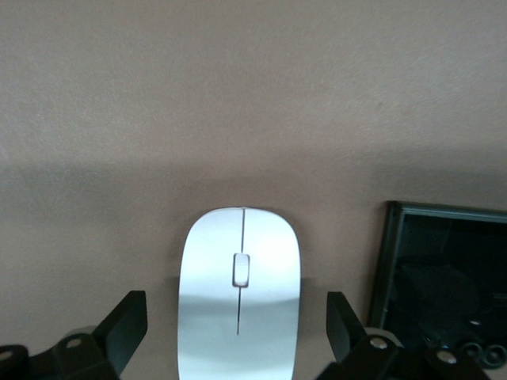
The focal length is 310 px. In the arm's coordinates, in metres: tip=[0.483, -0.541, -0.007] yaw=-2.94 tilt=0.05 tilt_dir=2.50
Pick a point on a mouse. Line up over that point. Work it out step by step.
Mouse: at (238, 301)
Spot straight below the gripper: (236, 309)
Offset right in the picture ≈ 0.002 m
Offset up in the picture ≈ 0.018 m
Picture right, in the arm's axes = (cos(yaw), sin(yaw)) = (cos(-2.94), sin(-2.94)) = (-0.980, -0.200)
Picture up, in the arm's axes = (-sin(yaw), cos(yaw)) = (0.200, -0.980)
Move = offset right × picture right + offset up × picture up = 0.002 × (-0.980, -0.200) + 0.018 × (0.200, -0.980) = (0.002, -0.018) m
Target = tip + move = (0.483, -0.541) + (0.002, -0.018) = (0.485, -0.559) m
Length of the move = √(0.002² + (-0.018)²) = 0.018 m
Lined up before moving (within 0.02 m)? 0.018 < 0.02, so yes
